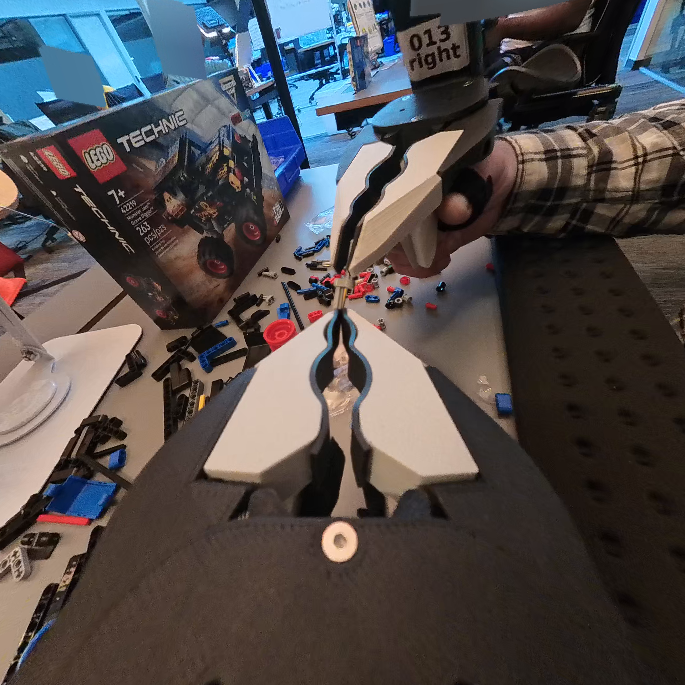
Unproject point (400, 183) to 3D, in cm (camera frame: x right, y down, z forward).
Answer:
(3.0, -8.1, 14.6)

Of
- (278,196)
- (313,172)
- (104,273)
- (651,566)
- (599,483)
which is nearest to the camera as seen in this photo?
(651,566)

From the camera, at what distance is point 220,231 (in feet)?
1.124

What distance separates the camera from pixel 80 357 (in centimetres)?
34.3

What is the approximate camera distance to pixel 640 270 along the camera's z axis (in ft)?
3.850

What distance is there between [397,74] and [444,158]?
198.5 cm

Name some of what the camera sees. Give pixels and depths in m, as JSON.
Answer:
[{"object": "plaid sleeve", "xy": [593, 174], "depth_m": 0.233}, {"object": "red wheel hub", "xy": [279, 332], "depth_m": 0.279}, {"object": "grey counter", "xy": [459, 333], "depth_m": 0.248}]

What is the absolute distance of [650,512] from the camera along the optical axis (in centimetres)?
13.1

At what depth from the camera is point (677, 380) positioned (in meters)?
0.165

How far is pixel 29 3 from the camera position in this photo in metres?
4.304

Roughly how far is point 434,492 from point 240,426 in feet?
0.160

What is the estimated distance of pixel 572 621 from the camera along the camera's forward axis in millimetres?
41

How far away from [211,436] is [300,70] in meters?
6.306

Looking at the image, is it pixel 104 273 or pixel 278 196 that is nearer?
pixel 278 196

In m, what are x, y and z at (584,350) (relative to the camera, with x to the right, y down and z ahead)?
(0.160, 0.005, 0.191)

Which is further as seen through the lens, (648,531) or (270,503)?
(648,531)

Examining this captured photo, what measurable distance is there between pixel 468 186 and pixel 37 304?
323.0cm

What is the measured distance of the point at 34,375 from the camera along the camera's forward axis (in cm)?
33.2
